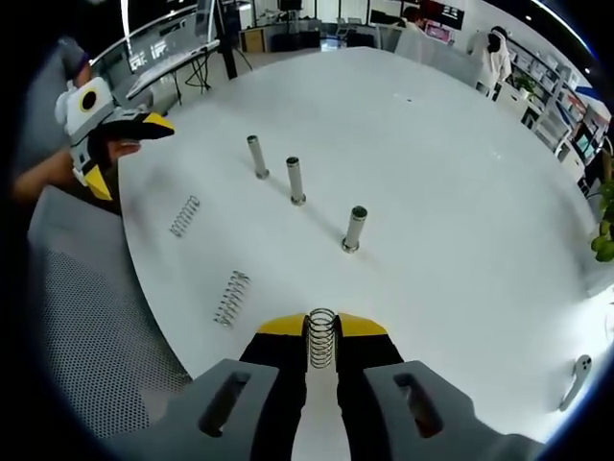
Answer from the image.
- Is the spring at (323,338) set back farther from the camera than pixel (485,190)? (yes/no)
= no
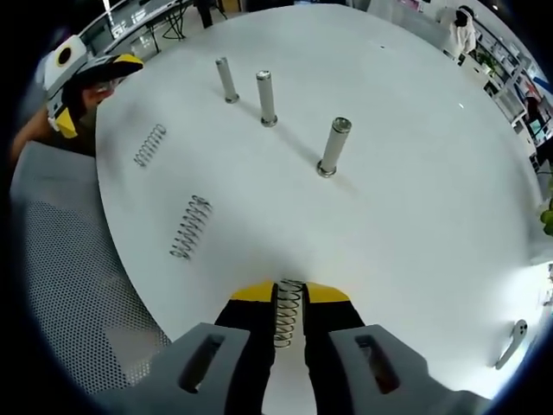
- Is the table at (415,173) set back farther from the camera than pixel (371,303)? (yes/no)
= yes
